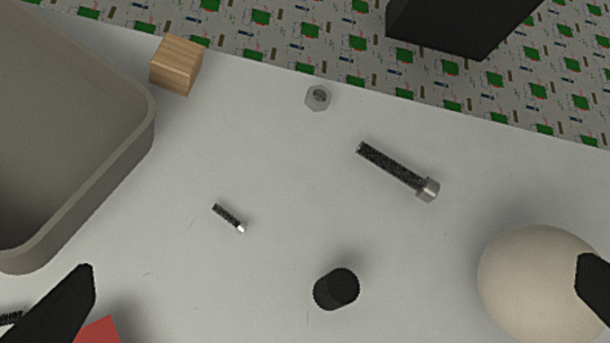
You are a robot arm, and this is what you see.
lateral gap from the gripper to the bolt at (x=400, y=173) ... Right by 6.7 centimetres.
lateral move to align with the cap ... Right by 1.9 centimetres.
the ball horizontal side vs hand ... Right.
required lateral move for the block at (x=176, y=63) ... Left.
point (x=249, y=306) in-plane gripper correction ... Left by 2.7 centimetres, then down by 10.0 centimetres.
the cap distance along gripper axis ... 13.5 centimetres.
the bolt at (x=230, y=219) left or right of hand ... Left.
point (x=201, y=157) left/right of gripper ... Left.
